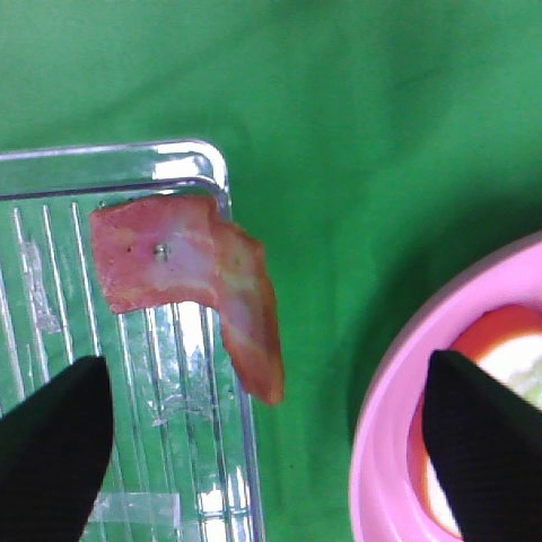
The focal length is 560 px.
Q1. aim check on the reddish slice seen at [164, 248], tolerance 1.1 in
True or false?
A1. false

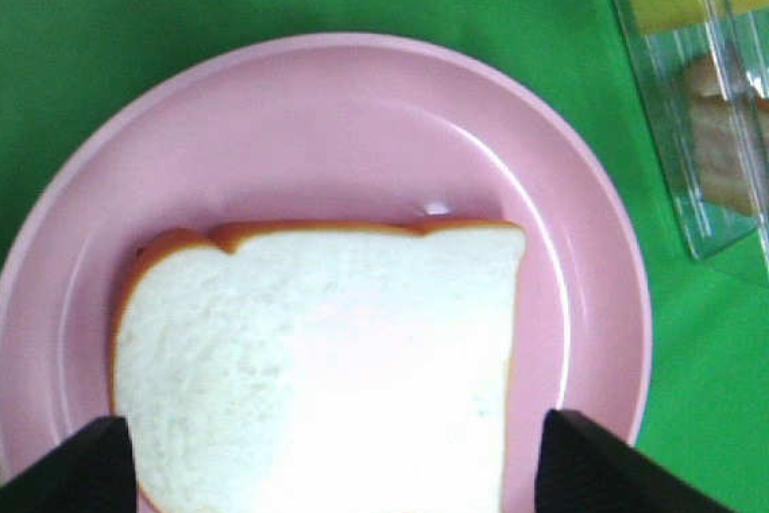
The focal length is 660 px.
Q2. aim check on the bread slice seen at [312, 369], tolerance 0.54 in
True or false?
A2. false

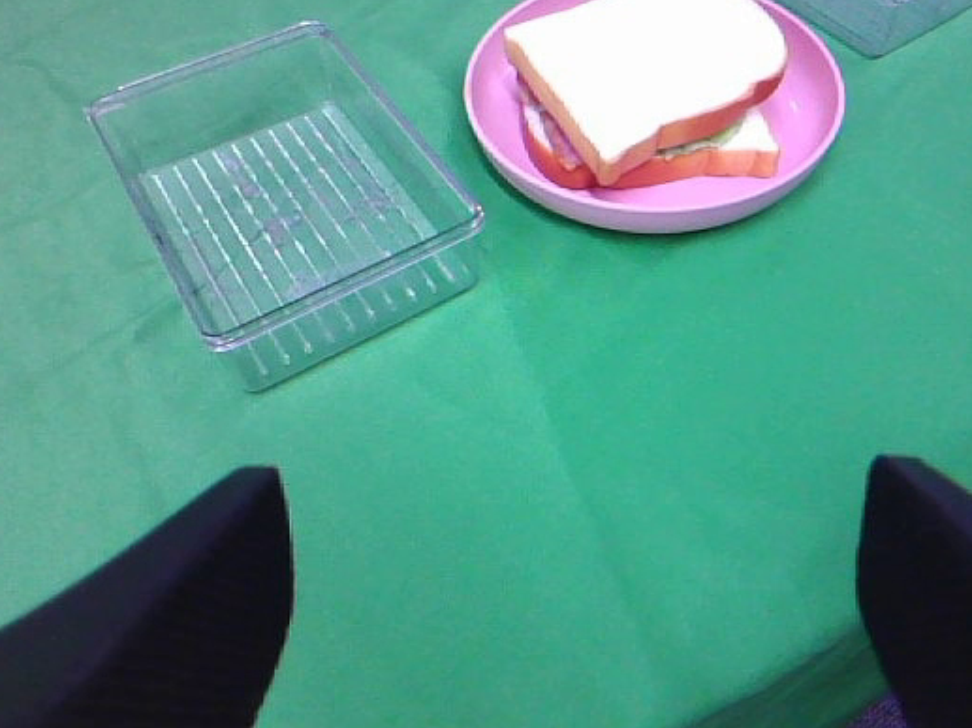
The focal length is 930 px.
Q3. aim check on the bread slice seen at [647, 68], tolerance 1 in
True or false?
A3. false

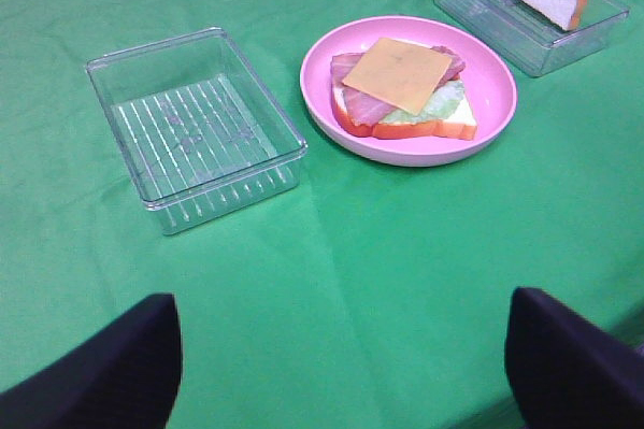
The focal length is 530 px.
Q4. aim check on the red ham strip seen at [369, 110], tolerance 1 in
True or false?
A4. false

